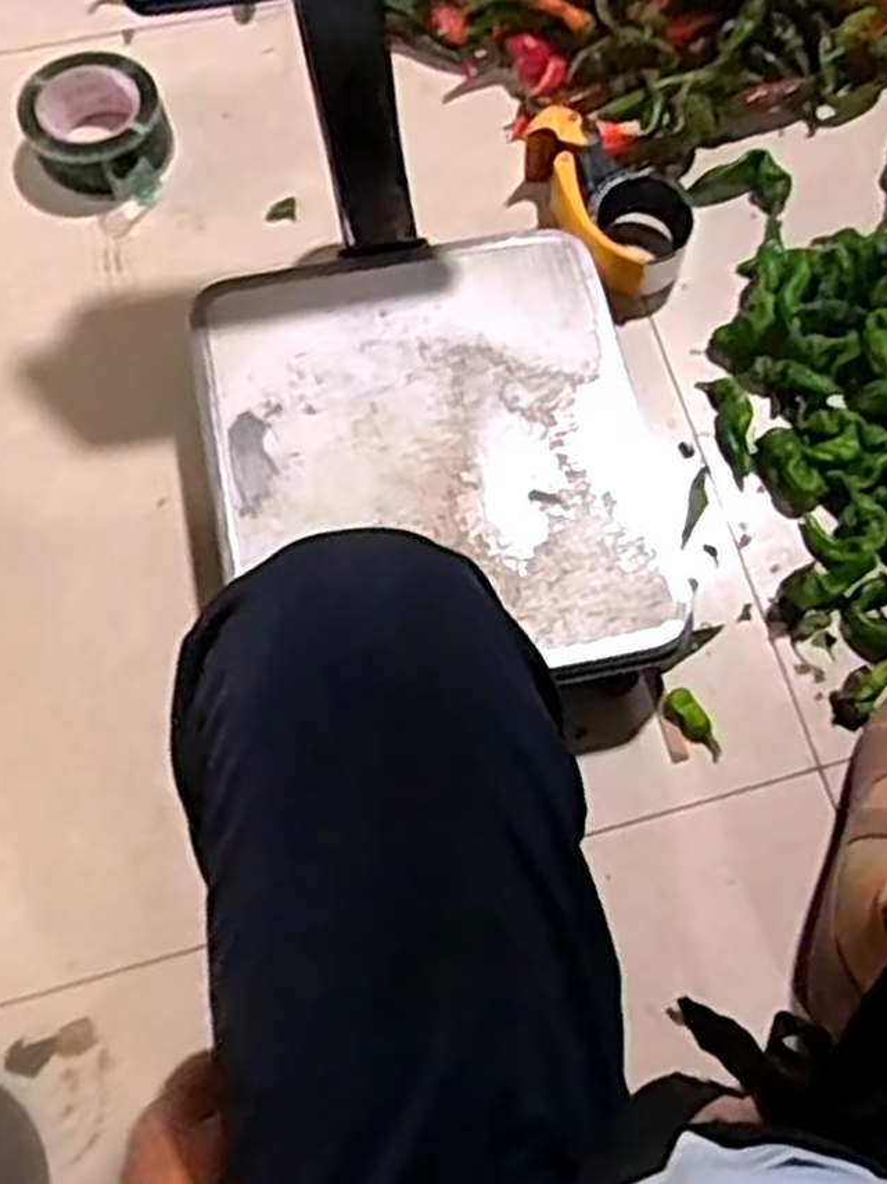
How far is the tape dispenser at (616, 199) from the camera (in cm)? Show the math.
Edge pixels: (545, 107), (675, 284)
True size ≈ 18.9 cm
Size in pixels = √((675 − 545)² + (284 − 107)²) = 220 px
Focal length ≈ 1090 px
Depth = focal length × true size / size in pixels = 1090 × 18.9 / 220 = 93.6 cm
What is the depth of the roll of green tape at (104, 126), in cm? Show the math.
Edge pixels: (18, 124), (171, 125)
True size ≈ 13.1 cm
Size in pixels = √((171 − 18)² + (125 − 124)²) = 153 px
Depth = focal length × true size / size in pixels = 1090 × 13.1 / 153 = 93.3 cm
